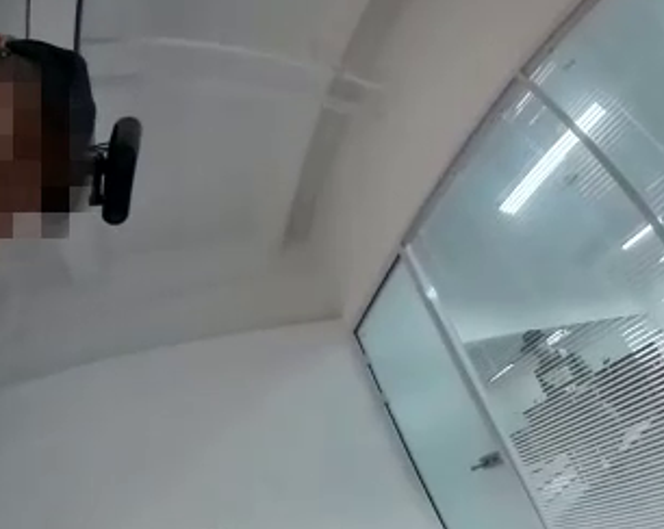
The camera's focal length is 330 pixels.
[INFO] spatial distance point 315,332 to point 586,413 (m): 1.86
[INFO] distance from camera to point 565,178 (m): 0.96
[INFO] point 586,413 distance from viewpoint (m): 0.79
